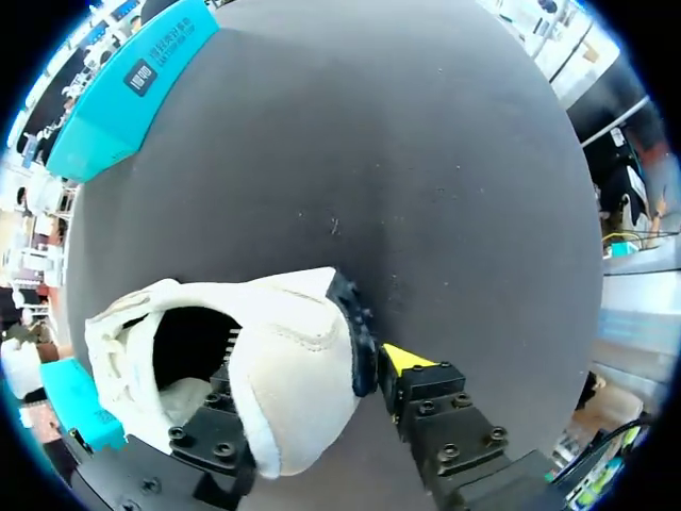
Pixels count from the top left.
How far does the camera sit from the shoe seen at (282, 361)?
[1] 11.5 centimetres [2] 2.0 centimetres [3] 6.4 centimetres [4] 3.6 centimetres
[3] 6.4 centimetres

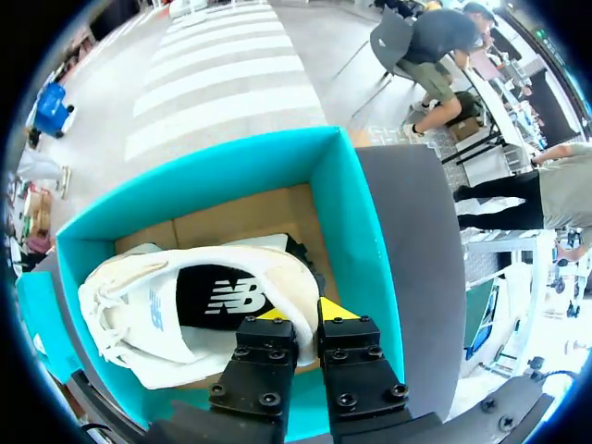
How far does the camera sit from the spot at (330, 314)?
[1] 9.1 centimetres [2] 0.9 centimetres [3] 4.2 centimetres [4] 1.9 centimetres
[1] 9.1 centimetres

